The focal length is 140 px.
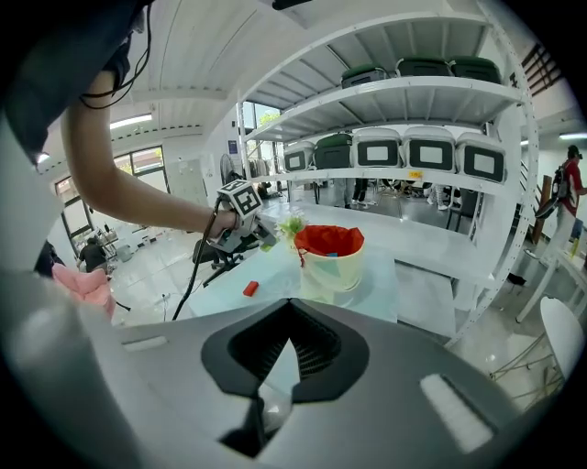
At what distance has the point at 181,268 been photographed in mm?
1710

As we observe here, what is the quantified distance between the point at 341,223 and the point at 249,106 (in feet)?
17.999

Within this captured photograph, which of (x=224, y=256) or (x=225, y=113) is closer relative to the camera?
(x=224, y=256)

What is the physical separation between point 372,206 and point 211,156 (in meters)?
4.428

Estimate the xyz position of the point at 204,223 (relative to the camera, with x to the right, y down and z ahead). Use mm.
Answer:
(-192, -19, 271)

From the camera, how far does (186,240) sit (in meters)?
2.667

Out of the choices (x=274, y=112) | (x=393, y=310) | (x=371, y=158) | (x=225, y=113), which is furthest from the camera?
(x=274, y=112)

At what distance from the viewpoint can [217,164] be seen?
3.497 meters

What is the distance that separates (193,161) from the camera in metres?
2.991

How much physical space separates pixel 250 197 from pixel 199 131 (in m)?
4.599

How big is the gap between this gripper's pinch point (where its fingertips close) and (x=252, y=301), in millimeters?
372

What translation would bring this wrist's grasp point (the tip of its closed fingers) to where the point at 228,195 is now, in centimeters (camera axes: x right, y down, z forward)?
(-12.5, -12.7, 15.6)

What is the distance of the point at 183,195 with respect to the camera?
300.7 centimetres

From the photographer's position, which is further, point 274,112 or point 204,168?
point 274,112

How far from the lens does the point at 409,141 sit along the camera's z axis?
0.505m

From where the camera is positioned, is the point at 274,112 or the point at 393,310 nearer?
the point at 393,310

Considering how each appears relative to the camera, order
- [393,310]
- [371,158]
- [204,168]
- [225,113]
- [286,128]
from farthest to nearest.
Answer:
[204,168] → [225,113] → [286,128] → [371,158] → [393,310]

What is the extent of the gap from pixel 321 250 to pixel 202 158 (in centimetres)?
431.8

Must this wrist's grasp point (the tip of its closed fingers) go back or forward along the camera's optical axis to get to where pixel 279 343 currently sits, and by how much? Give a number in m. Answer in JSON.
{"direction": "back", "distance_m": 0.019}

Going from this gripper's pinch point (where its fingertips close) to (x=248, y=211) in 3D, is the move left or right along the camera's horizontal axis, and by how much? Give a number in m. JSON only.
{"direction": "left", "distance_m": 0.092}

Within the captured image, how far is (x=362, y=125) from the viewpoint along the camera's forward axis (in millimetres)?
923

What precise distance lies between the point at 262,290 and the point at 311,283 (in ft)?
0.657

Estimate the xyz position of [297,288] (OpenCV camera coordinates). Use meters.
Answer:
(0.015, 0.196, 0.457)

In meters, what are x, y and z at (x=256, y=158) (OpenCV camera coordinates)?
(-1.354, -2.701, 4.621)

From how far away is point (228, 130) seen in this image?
3.510 meters

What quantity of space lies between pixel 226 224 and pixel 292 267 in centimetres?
35.6

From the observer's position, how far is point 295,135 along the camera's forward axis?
4.208 ft
